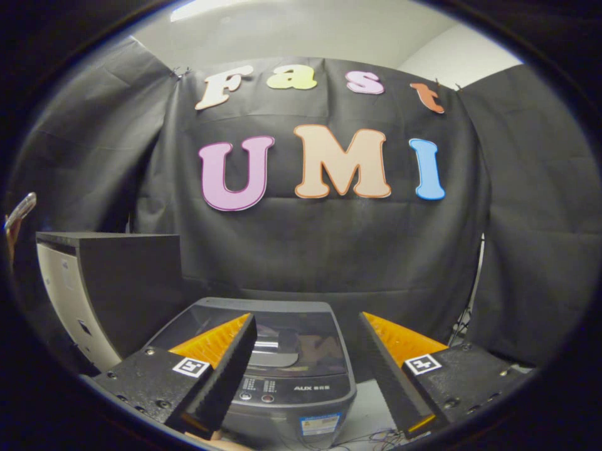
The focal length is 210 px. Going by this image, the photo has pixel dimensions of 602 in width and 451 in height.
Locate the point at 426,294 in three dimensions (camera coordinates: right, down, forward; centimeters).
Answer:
(38.0, 24.1, 51.1)

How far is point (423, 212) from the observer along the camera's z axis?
50.8cm

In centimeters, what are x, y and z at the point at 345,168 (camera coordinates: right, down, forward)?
(11.5, -17.1, 50.9)

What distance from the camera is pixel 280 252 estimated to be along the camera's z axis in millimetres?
529

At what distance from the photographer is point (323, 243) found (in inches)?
20.41

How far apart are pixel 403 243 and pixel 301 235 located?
11.04 inches

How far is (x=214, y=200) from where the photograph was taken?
0.537m

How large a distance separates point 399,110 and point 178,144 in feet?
2.386

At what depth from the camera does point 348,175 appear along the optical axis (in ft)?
1.673

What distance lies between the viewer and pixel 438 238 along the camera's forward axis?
1.674ft

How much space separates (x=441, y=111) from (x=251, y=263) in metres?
0.859

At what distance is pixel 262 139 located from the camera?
0.518 metres

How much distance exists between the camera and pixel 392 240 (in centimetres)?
51.1

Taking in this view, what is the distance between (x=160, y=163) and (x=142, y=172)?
0.097m

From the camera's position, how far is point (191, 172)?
1.776ft

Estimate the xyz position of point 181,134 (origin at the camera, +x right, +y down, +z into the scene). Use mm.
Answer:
(-412, -358, 552)

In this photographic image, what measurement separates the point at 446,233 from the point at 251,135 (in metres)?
0.660

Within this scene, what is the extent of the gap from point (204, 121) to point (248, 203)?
1.229 feet
